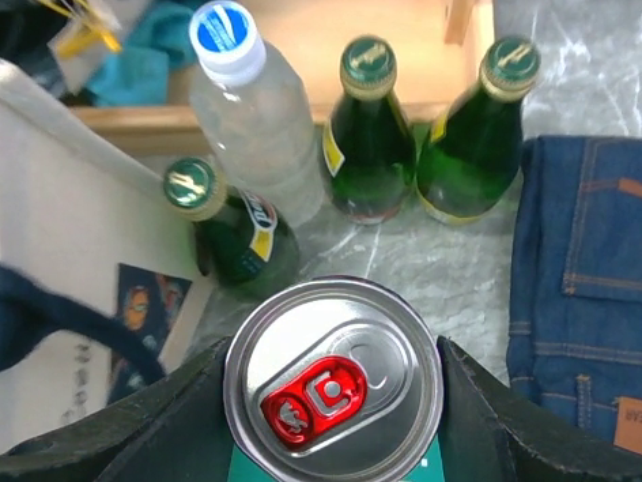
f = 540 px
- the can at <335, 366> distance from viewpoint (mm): 123
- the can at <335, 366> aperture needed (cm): 5.2
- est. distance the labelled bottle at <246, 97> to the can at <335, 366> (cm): 18.9
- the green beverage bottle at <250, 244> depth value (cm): 30.6
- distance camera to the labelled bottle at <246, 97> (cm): 26.6
